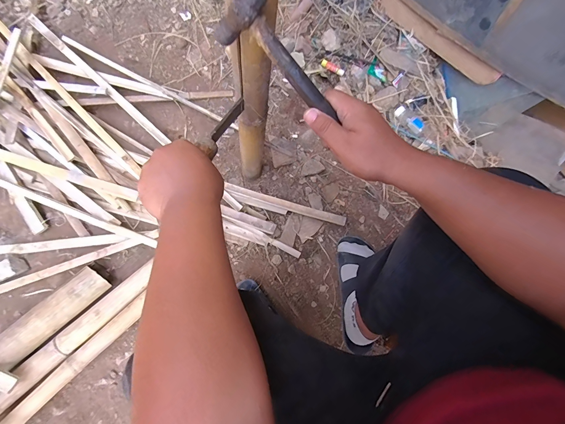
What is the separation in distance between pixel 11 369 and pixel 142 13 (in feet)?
3.278

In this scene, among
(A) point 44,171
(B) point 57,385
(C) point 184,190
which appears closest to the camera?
(C) point 184,190

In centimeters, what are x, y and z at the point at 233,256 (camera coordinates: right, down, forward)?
(-11.9, 10.9, 72.1)

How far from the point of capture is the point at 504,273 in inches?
11.80

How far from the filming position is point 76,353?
1.985 ft

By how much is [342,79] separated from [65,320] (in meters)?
0.940

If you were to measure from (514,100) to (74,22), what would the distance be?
125.4cm

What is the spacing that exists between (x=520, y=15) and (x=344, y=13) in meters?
0.465

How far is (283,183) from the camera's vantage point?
79.3 cm

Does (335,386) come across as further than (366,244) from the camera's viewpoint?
No

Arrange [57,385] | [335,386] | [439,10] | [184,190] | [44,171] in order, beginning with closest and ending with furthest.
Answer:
[184,190] < [335,386] < [57,385] < [44,171] < [439,10]

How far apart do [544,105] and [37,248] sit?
49.59 inches

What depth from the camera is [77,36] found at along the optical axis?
88.1 cm

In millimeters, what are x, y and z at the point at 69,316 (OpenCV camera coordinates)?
(-451, 221, 624)

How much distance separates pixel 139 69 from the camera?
88.3cm

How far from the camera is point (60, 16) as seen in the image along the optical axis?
888 millimetres

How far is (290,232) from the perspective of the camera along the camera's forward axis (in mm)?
741

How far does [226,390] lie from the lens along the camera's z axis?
0.189 metres

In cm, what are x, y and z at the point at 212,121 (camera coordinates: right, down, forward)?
(-19.8, -25.5, 83.0)

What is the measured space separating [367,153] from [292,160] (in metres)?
0.502

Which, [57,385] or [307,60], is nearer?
[57,385]

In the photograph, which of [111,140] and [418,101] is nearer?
[111,140]

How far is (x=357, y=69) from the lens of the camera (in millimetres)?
887
